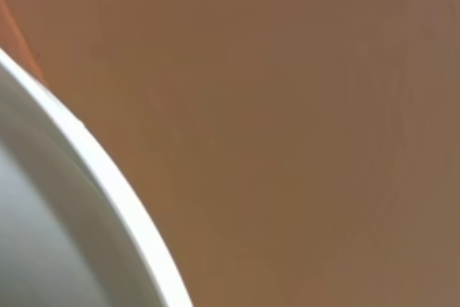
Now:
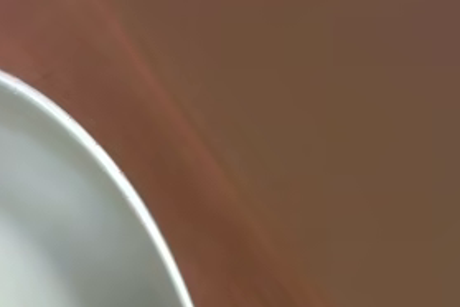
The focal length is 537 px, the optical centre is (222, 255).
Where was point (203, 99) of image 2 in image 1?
[99, 116]
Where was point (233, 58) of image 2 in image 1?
[136, 84]
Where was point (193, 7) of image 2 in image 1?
[106, 26]
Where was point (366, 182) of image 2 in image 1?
[241, 225]
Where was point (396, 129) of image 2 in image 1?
[275, 183]
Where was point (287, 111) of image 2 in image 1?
[180, 145]
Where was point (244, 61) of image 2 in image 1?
[147, 90]
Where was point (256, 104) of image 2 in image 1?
[151, 133]
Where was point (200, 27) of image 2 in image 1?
[109, 46]
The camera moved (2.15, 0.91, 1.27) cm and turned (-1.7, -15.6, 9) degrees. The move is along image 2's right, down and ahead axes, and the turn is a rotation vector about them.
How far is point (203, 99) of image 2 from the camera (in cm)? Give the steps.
Match in image 1: (99, 116)
Lens distortion: small
Corrected for the turn = (99, 116) rotated by (1.7, 15.6, -9) degrees = (225, 112)
Disparity in x = 225 - 203 = 22 px
Pixels from centre = 225 - 222 = 3 px
Depth = (focal length × move right - pixels from centre × move ahead) / disparity = (537 × 2.15 - 3 × 1.27) / 22 = (1154.55 - 3.81) / 22 = 1150.74 / 22 = 52.3 cm
